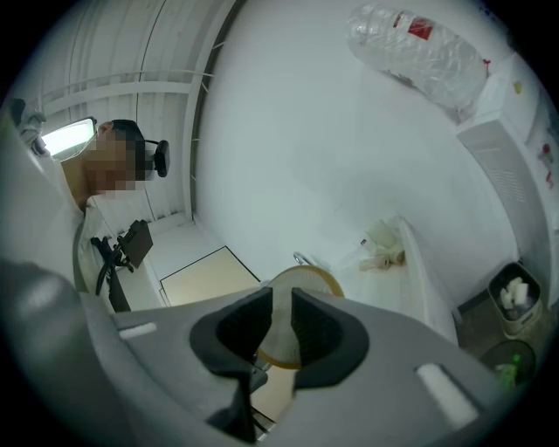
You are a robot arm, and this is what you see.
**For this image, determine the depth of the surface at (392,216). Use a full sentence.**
The camera sees the surface at (392,216) at a depth of 46.4cm.

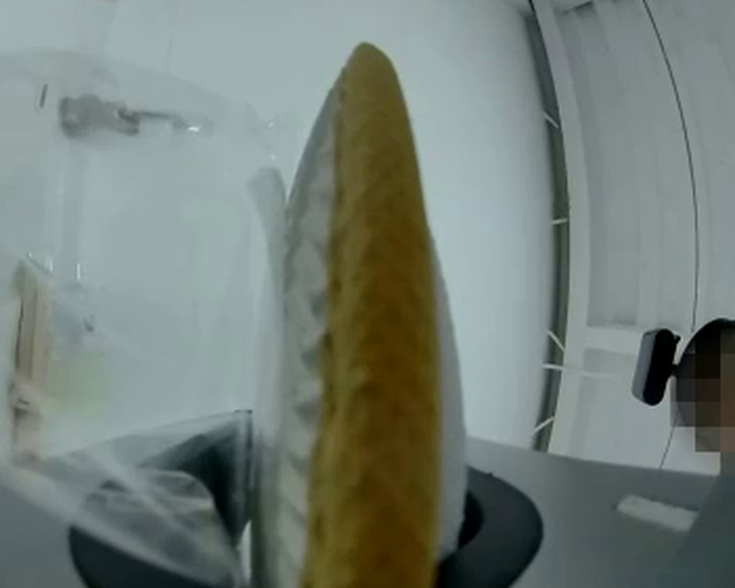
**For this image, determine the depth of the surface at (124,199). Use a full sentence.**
The camera sees the surface at (124,199) at a depth of 43.7cm.

